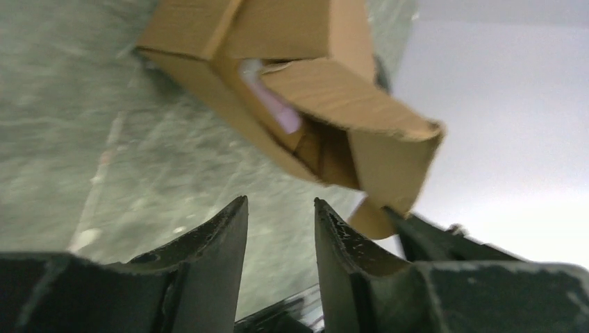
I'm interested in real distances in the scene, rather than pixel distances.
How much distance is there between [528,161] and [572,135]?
9.1cm

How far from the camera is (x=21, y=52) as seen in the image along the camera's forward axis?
0.147m

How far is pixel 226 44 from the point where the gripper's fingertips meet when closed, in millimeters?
96

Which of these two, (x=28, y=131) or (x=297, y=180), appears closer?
(x=28, y=131)

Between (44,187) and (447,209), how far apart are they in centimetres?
71.7

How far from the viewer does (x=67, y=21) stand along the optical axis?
15.9 centimetres

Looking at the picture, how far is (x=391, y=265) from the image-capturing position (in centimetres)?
7.0

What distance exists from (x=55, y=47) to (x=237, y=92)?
99 mm

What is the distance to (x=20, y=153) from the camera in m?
0.158

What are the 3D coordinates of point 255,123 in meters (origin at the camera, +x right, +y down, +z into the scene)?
(-0.032, -0.037, 0.248)

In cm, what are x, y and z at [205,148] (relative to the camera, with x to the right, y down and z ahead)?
(-7.9, -1.8, 26.9)

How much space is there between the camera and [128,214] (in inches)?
8.78

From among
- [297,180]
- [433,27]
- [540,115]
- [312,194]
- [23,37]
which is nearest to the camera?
[23,37]

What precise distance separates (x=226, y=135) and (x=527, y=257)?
2.172ft

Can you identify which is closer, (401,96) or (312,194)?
(312,194)

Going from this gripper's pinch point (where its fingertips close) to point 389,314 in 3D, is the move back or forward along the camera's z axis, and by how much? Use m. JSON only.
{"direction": "back", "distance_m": 0.096}

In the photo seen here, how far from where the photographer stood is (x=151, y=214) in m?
0.240

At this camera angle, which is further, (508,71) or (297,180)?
(508,71)

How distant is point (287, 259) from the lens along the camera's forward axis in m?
0.495

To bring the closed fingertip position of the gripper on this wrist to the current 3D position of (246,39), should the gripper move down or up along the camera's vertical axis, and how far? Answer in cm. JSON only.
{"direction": "up", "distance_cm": 8.8}

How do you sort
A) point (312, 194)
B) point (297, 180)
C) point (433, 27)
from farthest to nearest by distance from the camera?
point (433, 27)
point (312, 194)
point (297, 180)

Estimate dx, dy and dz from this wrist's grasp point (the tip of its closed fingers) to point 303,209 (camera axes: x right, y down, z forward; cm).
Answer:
(2.3, 4.9, 34.3)

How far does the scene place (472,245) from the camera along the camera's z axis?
0.264 m

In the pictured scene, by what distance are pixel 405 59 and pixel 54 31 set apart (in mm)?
784

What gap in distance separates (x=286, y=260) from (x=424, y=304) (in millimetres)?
470

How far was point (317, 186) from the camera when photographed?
51.4 cm

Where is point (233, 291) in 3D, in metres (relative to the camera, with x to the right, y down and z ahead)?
(-0.027, 0.056, 0.135)
